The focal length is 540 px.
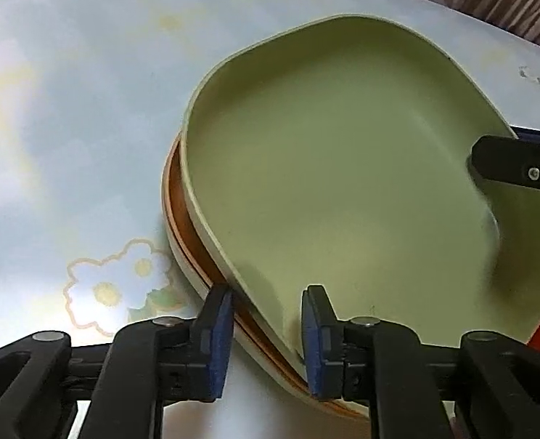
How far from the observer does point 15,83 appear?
232 millimetres

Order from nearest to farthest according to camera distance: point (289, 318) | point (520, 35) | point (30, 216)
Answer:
1. point (289, 318)
2. point (30, 216)
3. point (520, 35)

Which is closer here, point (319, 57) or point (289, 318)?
point (289, 318)

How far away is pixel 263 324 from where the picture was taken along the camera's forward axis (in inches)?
6.07

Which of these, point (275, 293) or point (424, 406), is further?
point (275, 293)

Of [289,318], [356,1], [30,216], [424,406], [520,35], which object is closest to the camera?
[424,406]

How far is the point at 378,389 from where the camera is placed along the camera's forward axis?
82 millimetres

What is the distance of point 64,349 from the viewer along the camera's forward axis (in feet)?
0.305

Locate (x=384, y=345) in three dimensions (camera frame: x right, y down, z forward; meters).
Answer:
(0.021, 0.024, 0.098)

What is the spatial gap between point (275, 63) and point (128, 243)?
0.303 ft

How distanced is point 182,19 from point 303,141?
0.416ft

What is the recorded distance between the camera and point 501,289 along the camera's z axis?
20.6 centimetres

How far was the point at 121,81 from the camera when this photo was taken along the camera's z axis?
25.2 cm

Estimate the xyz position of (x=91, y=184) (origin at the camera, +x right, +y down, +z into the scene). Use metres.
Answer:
(-0.076, -0.014, 0.221)

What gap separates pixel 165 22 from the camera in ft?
0.922

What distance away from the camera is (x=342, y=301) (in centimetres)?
19.2

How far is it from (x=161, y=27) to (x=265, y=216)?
144 millimetres

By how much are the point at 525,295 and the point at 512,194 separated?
45mm

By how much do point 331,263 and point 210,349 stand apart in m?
0.097

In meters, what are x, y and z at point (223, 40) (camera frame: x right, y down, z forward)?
(-0.026, -0.098, 0.288)

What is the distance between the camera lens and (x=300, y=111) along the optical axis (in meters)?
0.212

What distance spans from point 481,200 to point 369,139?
0.190ft
